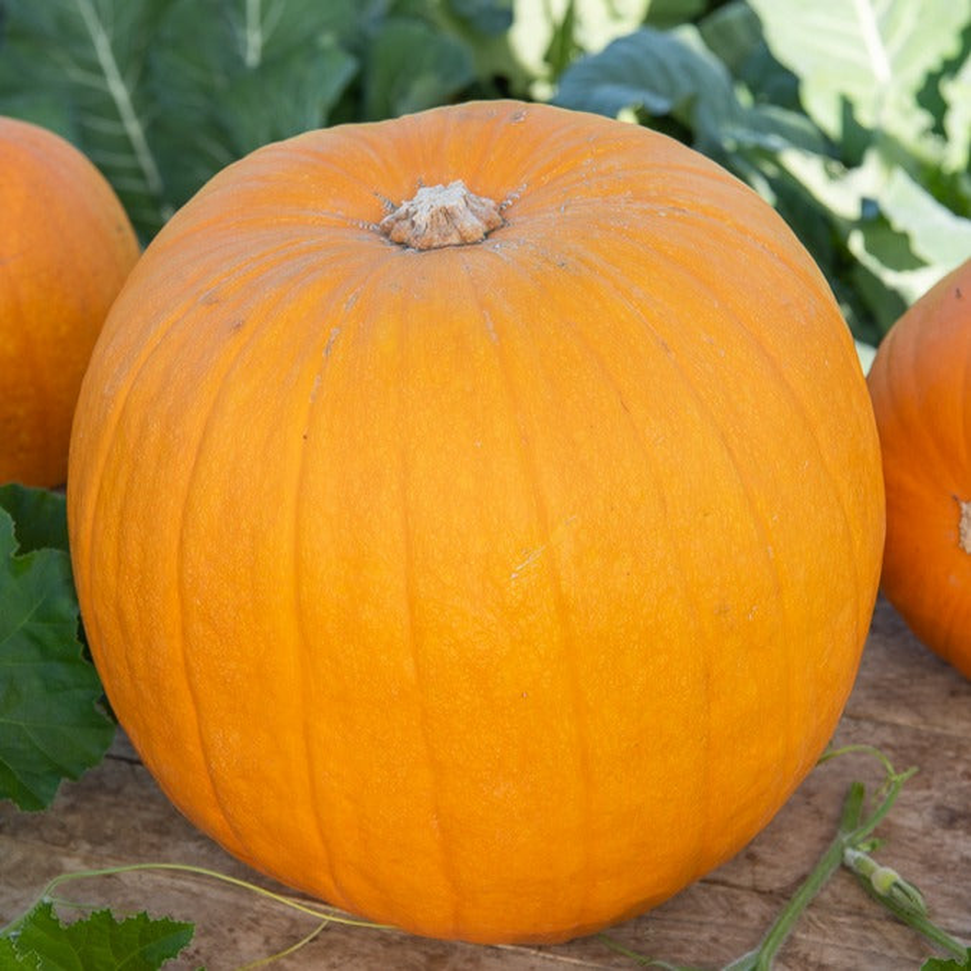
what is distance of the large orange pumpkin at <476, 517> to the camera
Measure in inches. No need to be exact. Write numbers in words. Thirty-one inches.
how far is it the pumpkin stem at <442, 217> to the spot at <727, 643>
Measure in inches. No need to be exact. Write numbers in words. Eight inches.
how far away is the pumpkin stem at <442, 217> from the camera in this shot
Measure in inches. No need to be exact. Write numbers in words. Thirty-four inches.
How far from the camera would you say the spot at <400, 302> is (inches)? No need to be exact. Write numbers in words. Thirty-two inches.
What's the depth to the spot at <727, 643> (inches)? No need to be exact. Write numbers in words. Thirty-three inches.
